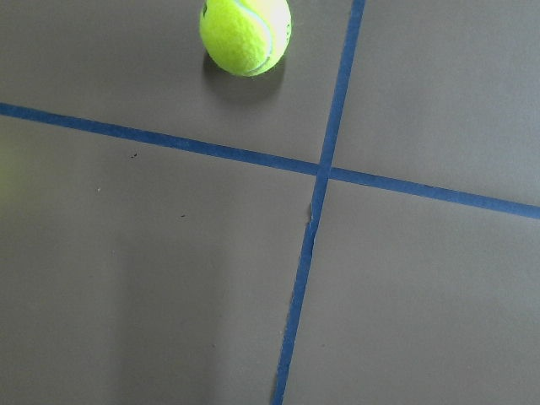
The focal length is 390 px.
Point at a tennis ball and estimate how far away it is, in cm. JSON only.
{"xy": [245, 33], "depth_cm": 26.4}
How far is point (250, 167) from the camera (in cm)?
33.1
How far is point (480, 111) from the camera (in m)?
0.326
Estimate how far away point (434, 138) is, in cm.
32.8
